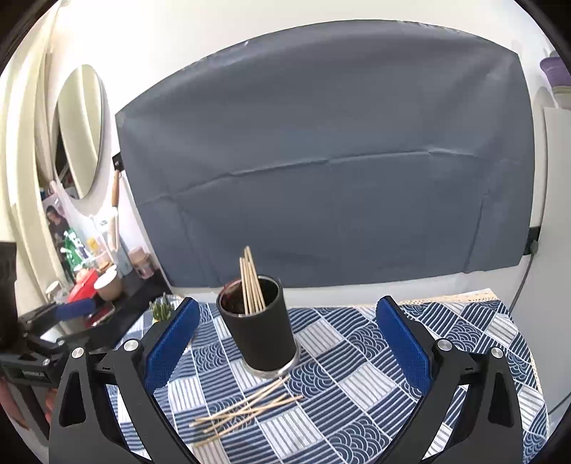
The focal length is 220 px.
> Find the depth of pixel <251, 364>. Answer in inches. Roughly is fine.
13 inches
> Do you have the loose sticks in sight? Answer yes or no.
yes
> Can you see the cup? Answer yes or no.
yes
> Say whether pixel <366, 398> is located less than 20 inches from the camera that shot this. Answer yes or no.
yes
